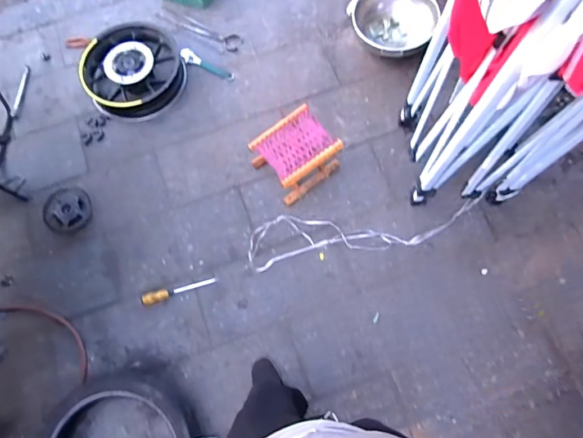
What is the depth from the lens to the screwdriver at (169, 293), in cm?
164.1
